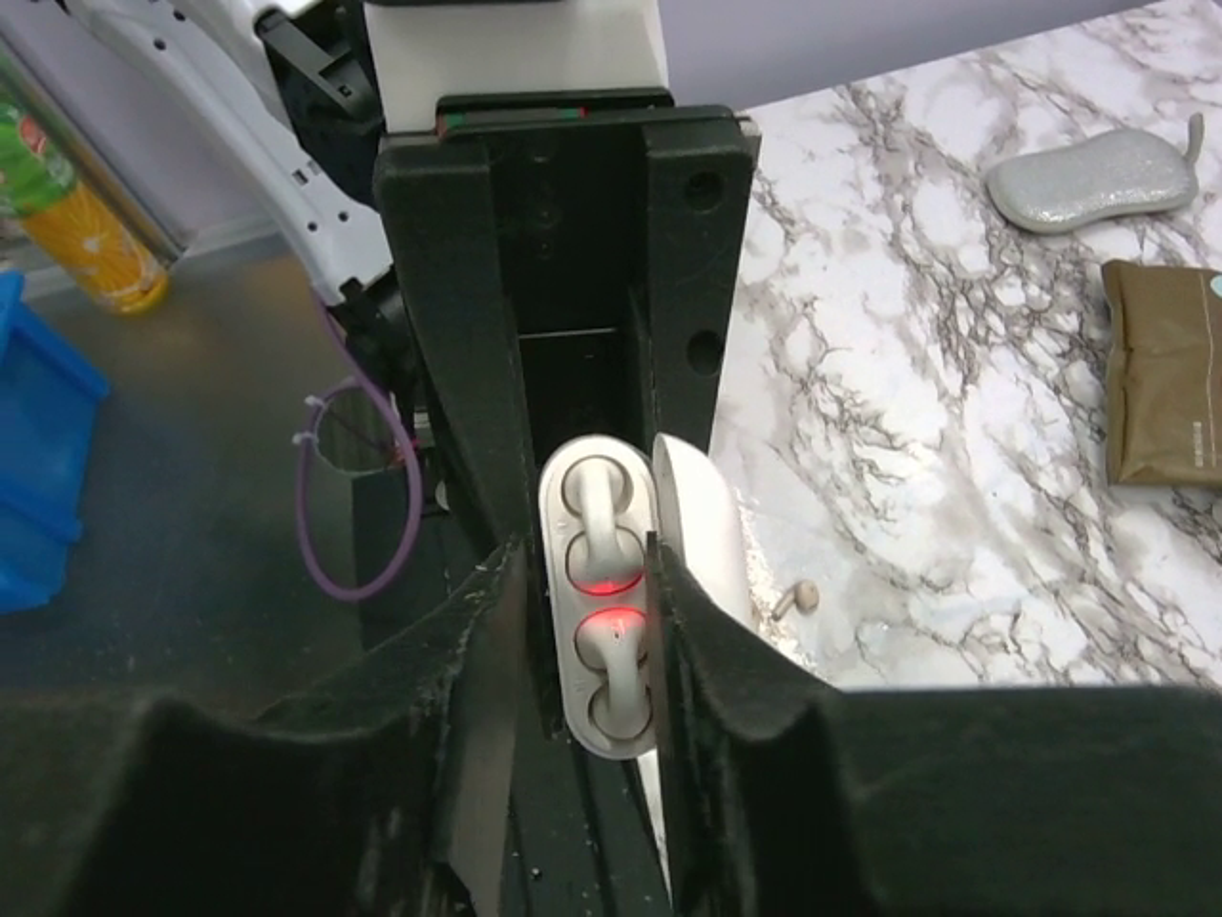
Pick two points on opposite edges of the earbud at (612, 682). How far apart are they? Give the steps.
Actual size ≈ 2.8 cm
Edge pixels: (608, 610), (617, 740)
Size in the image = √((617 - 608)² + (740 - 610)²) = 130 px
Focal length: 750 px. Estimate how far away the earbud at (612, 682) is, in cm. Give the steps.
Distance from the camera = focal length × actual size / size in the image = 750 × 2.8 / 130 = 16.2 cm
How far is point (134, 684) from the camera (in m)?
0.499
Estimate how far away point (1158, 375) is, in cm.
47.8
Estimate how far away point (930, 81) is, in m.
0.708
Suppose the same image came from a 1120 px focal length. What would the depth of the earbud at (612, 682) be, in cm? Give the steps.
Distance from the camera = focal length × actual size / size in the image = 1120 × 2.8 / 130 = 24.1 cm
